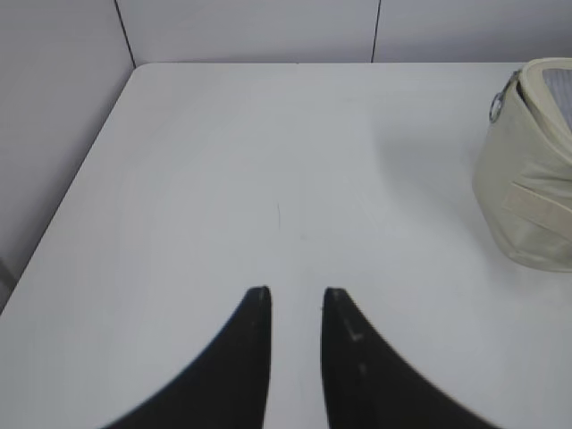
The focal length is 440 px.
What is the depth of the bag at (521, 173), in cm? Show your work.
Physical span ≈ 18.2 cm
Opposite edges: (521, 66), (521, 264)
Apparent span = 264 − 66 = 198 px
Distance from the camera = focal length × physical span / apparent span = 440 × 18.2 / 198 = 40.4 cm
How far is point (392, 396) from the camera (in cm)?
7.0
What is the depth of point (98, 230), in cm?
45.5
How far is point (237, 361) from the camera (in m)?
0.081
